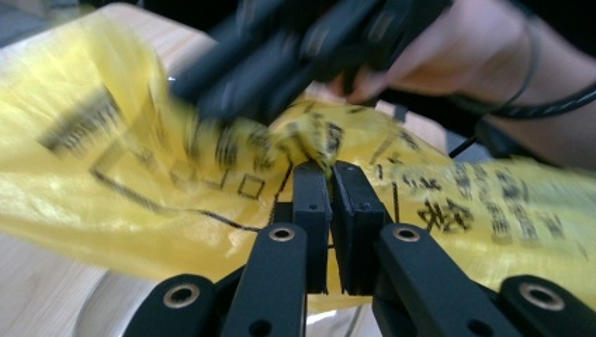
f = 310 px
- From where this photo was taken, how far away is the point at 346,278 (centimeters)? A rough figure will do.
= 8
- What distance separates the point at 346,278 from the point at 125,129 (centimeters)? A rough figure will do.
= 10
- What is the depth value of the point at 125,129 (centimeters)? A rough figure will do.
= 12
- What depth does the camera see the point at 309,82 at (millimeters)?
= 116
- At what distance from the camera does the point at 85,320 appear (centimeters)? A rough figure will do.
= 22
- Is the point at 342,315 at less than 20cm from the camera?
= no
